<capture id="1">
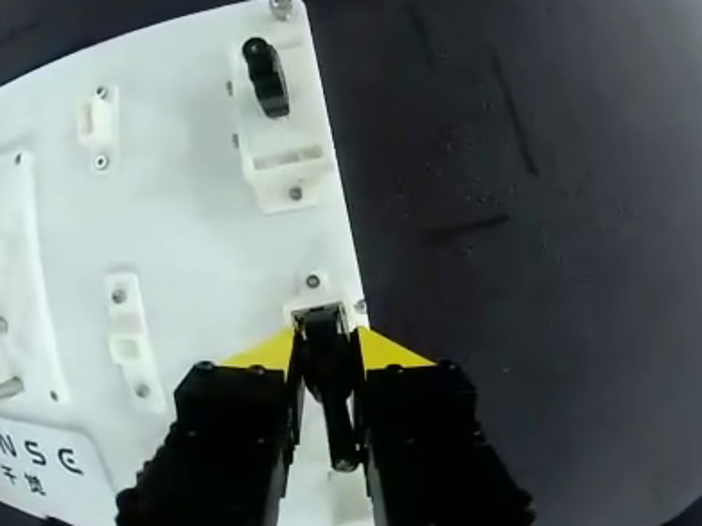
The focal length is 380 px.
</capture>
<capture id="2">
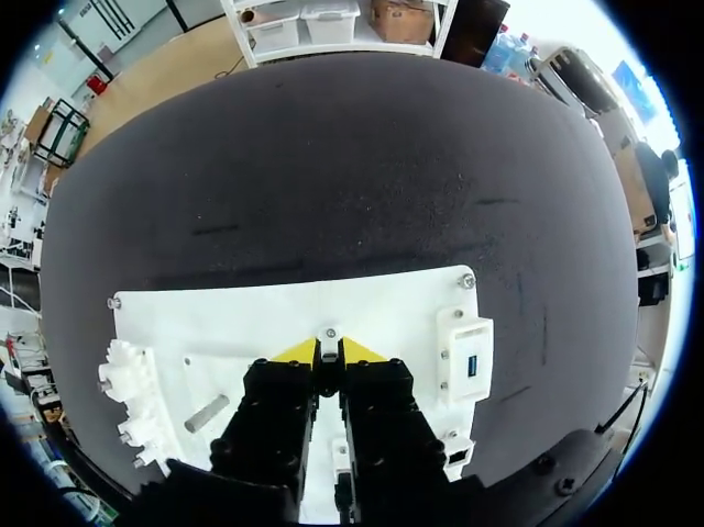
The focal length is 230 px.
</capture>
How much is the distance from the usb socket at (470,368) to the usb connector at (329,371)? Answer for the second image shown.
3.0in.
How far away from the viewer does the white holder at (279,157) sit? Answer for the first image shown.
4.6in.
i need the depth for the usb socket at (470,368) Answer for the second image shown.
4.0in.
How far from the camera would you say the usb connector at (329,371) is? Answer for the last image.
3.7in.
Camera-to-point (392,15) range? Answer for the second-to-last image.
5.6in.
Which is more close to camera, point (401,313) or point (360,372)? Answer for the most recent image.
Point (360,372).
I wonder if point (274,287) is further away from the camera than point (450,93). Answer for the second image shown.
No.
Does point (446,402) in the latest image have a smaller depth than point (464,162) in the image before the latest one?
Yes.
